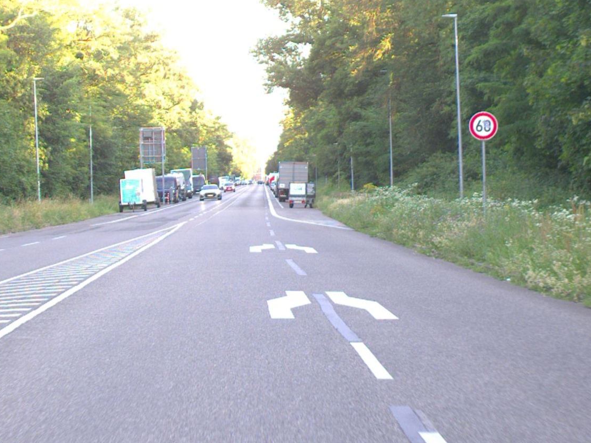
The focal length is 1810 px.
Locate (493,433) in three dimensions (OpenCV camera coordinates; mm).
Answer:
(1261, 1343, 11609)

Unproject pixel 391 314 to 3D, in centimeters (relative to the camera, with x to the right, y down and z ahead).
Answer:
(117, 112, 2215)

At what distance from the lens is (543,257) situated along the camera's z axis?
30668 mm

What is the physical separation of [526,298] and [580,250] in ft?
7.12

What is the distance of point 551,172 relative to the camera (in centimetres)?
6338

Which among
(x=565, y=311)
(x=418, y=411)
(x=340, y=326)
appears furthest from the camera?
(x=565, y=311)

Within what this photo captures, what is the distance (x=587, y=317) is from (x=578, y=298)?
103 inches

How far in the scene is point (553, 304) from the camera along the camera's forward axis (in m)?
24.2

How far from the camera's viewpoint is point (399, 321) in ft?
68.3

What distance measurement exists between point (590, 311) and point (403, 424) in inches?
439

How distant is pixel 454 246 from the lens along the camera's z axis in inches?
1558

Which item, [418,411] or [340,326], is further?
[340,326]

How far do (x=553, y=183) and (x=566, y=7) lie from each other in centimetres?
1187

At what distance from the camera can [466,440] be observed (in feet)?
36.9

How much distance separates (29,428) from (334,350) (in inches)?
230

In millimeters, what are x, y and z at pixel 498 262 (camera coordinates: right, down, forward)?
(3643, 739, 32611)

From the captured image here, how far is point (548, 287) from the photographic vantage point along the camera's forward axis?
85.0 ft

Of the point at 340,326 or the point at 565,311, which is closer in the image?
the point at 340,326

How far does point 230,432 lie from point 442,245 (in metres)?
30.9

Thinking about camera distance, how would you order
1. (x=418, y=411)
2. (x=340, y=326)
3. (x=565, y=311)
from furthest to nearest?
(x=565, y=311), (x=340, y=326), (x=418, y=411)

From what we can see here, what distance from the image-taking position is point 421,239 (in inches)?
1761

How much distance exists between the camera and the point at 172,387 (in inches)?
559
